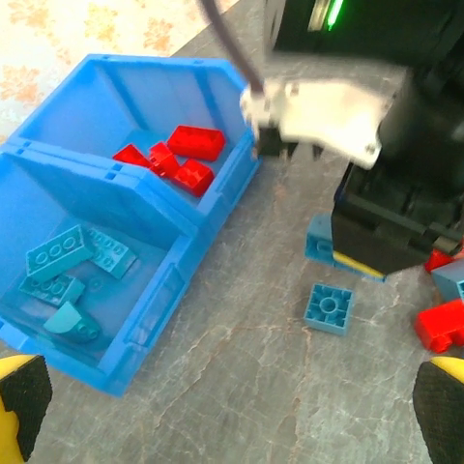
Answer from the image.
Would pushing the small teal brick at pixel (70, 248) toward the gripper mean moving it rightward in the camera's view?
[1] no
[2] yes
[2]
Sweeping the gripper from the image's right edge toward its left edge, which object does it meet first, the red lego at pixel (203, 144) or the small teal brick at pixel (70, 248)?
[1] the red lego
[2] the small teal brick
[1]
